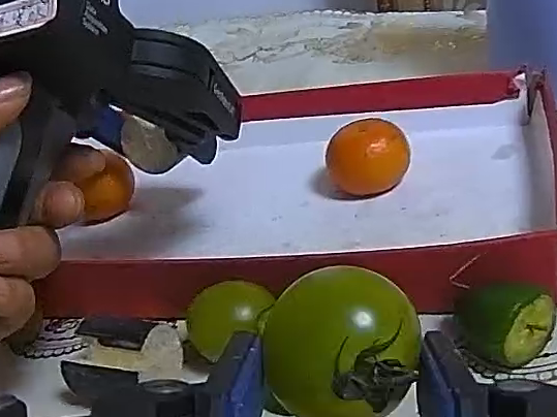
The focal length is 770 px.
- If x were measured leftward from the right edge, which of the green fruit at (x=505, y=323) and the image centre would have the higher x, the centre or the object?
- the centre
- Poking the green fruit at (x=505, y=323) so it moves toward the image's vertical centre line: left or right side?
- right
